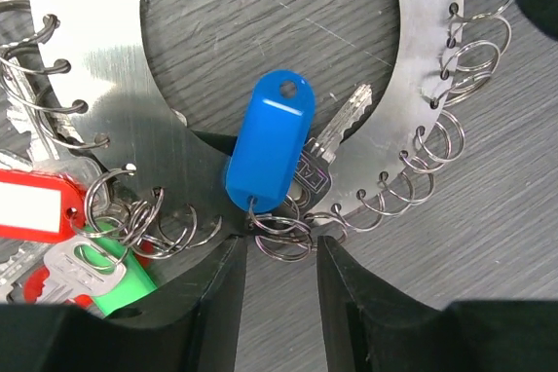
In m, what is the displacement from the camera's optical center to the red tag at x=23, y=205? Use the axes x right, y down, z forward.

[-0.084, 0.003, 0.121]

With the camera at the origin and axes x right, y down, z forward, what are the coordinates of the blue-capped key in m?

[-0.003, -0.024, 0.124]

